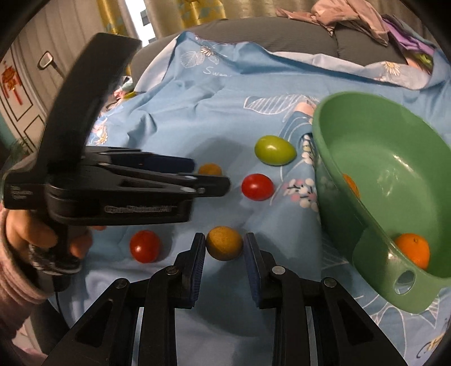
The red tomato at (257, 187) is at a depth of 16 cm.
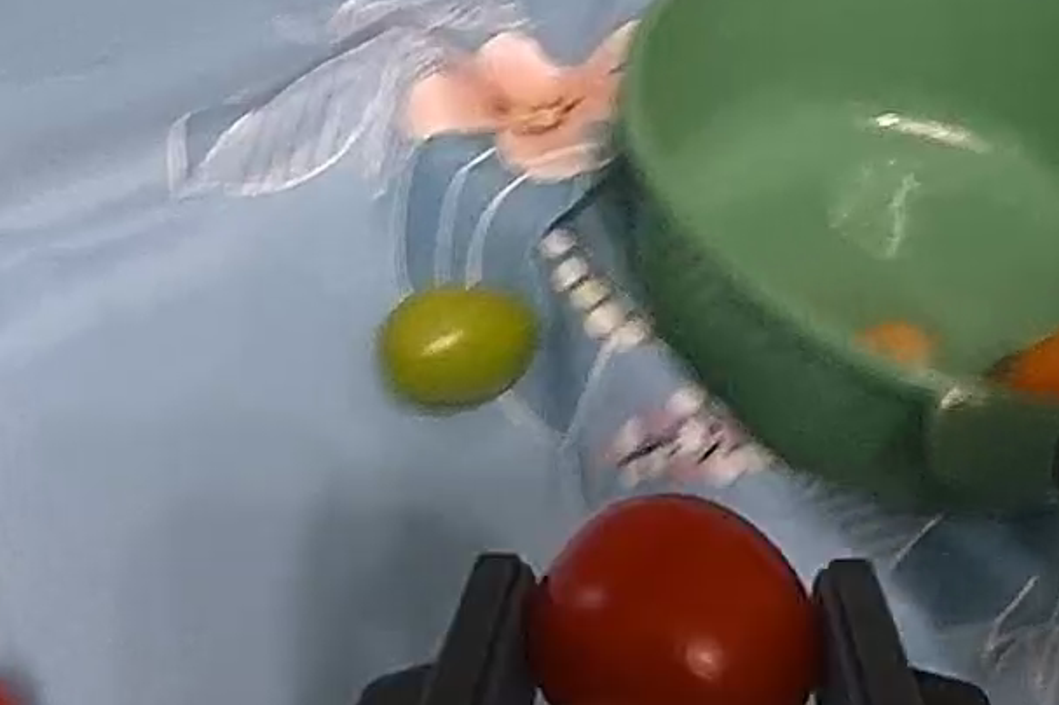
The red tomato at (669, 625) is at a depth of 10 cm.
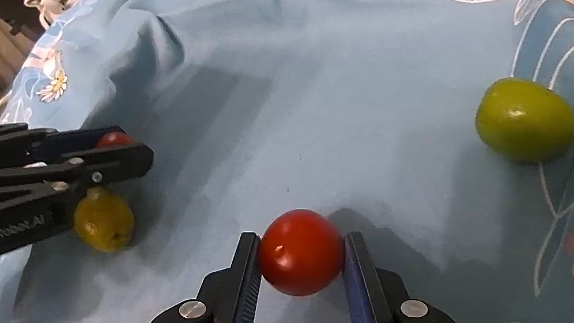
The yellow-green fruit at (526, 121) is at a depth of 11 cm.
